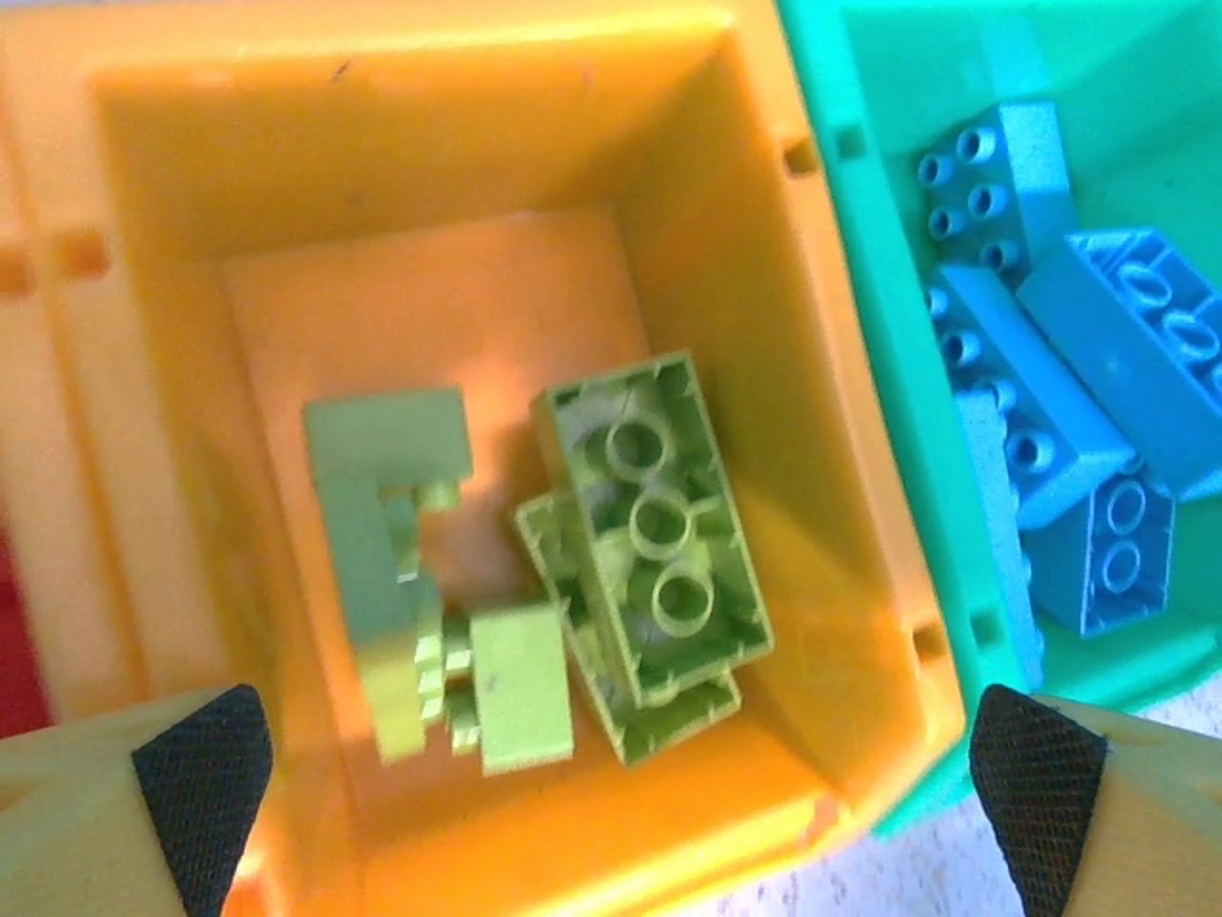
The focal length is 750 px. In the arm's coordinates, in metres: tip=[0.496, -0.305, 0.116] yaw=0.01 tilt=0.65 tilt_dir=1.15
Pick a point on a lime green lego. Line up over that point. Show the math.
Lime green lego: pixel (659, 549)
Spot straight below the gripper: (529, 656)
Error right in the image ≈ 0.023 m
Error up in the image ≈ 0.023 m
Image right, in the arm's axes = (cos(yaw), sin(yaw)) = (cos(0.01), sin(0.01)) = (1.000, 0.010)
Image up, in the arm's axes = (-sin(yaw), cos(yaw)) = (-0.010, 1.000)
Move = error right × image right + error up × image up = 0.023 × (1.000, 0.010) + 0.023 × (-0.010, 1.000) = (0.023, 0.023) m
Goal = tip + move = (0.496, -0.305) + (0.023, 0.023) = (0.519, -0.282) m
Distance to move = √(0.023² + 0.023²) = 0.033 m
Lined up before the move (within 0.02 m)? 0.033 ≥ 0.02, so no
